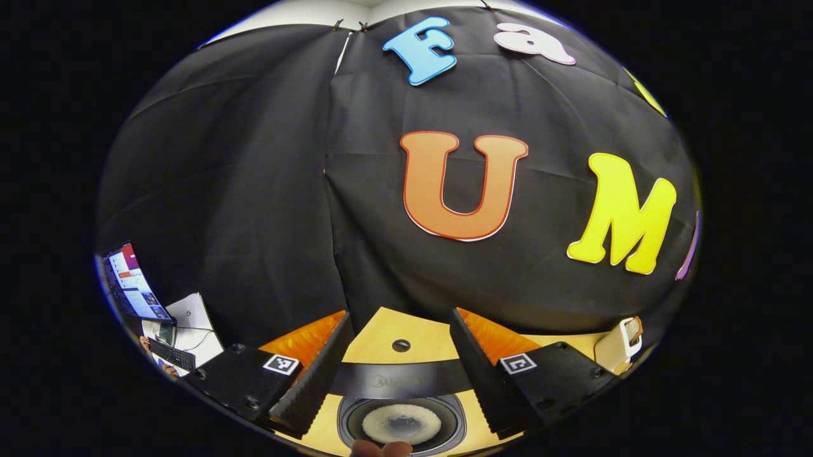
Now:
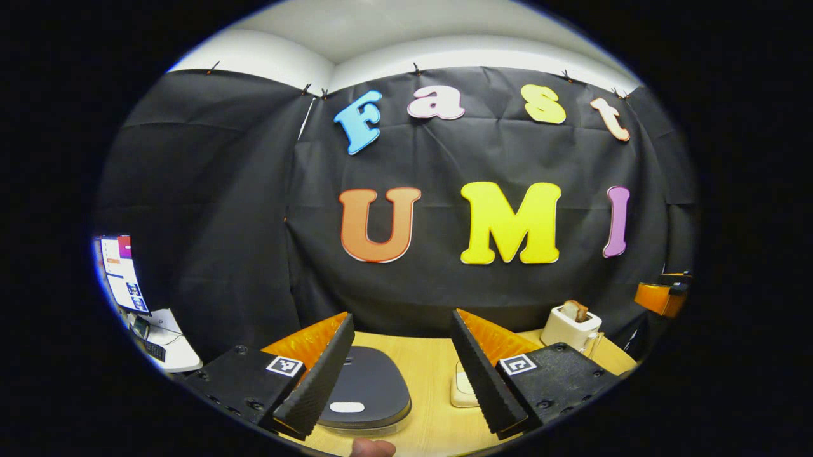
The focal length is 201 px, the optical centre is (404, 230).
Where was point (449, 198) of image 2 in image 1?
[569, 166]
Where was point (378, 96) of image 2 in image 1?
[444, 22]
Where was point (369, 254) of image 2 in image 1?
[445, 227]
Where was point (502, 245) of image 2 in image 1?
[616, 244]
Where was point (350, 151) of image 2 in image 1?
[413, 81]
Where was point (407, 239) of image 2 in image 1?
[503, 212]
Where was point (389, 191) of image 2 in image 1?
[479, 138]
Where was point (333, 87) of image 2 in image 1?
[375, 19]
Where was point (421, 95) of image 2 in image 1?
[508, 29]
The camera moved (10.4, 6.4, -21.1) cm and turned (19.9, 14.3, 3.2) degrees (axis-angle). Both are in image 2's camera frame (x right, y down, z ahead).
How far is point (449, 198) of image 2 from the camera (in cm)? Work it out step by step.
Same point in image 1: (569, 166)
Lens distortion: too large to triangulate
Estimated depth ≈ 61.2 cm
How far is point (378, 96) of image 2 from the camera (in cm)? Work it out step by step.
Same point in image 1: (444, 22)
Lens distortion: too large to triangulate
Estimated depth ≈ 72.2 cm
